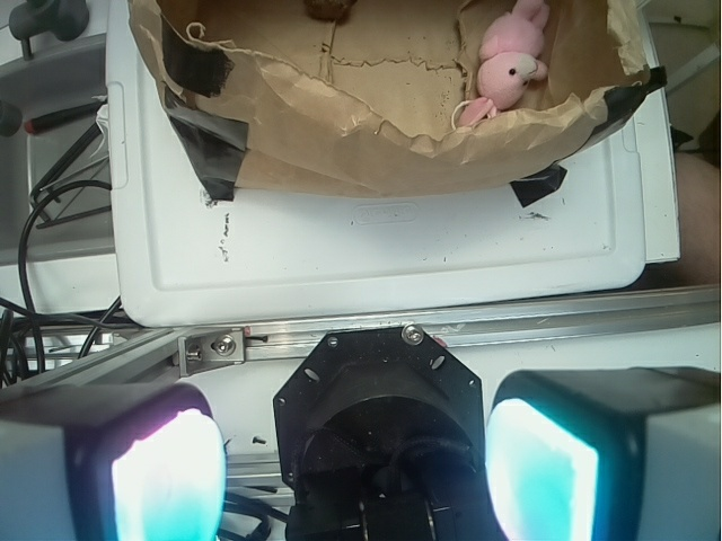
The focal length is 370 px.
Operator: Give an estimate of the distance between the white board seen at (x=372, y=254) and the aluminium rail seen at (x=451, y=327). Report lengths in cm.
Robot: Somewhere around 8.0 centimeters.
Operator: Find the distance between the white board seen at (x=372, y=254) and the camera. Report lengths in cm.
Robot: It's 27.9 centimeters away.
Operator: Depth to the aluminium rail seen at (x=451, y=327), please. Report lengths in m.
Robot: Depth: 0.277 meters.
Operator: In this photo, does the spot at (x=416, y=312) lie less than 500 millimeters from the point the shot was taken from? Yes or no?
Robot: Yes
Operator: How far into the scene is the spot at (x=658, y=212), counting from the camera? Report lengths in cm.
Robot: I'd say 28.3 centimeters.
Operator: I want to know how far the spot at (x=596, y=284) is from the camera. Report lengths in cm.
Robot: 27.7 centimeters from the camera.
